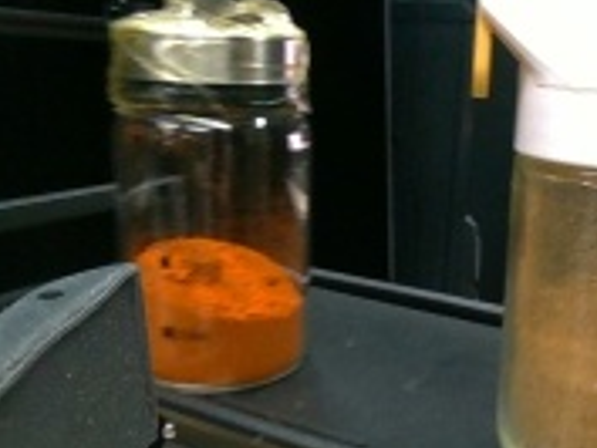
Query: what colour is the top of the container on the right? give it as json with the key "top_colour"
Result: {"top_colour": "white"}
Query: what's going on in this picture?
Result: a clear jar partly filled with bright orange powder stands on a black surface, with a white-topped jar of brownish stuff to its right and a dark grey piece poking in at the lower left.
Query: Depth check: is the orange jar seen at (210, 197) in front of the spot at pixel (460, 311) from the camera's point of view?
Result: Yes.
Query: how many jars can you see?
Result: two jars
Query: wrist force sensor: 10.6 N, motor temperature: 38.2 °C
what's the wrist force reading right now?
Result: the wrist force sensor reads 10.6 N.
